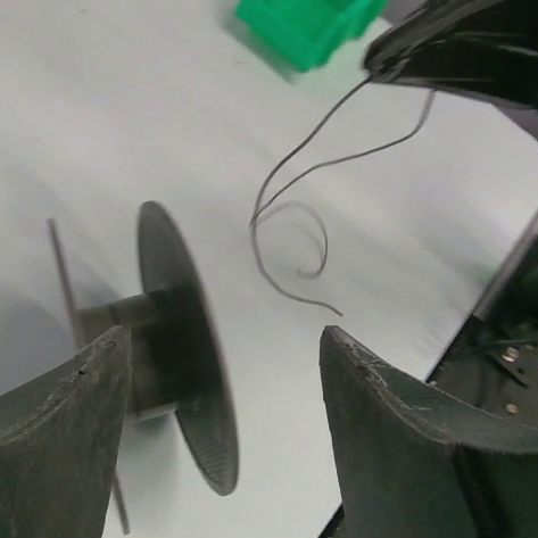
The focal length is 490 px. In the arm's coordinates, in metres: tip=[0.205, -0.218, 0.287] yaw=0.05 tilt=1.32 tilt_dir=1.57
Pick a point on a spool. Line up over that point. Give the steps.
Spool: at (179, 383)
Going straight down, the gripper lands at: (159, 442)
Error right in the image ≈ 0.001 m
Error up in the image ≈ 0.020 m
Image right, in the arm's axes = (cos(yaw), sin(yaw)) = (cos(0.05), sin(0.05)) = (0.999, 0.050)
Image up, in the arm's axes = (-sin(yaw), cos(yaw)) = (-0.050, 0.999)
Move = error right * image right + error up * image up = 0.001 * (0.999, 0.050) + 0.020 * (-0.050, 0.999) = (0.000, 0.020) m
Goal = tip + move = (0.205, -0.218) + (0.000, 0.020) = (0.205, -0.198) m
Length of the move = sqrt(0.000^2 + 0.020^2) = 0.02000 m
Lined up already (within 0.02 m)? 0.02000 >= 0.02, so no
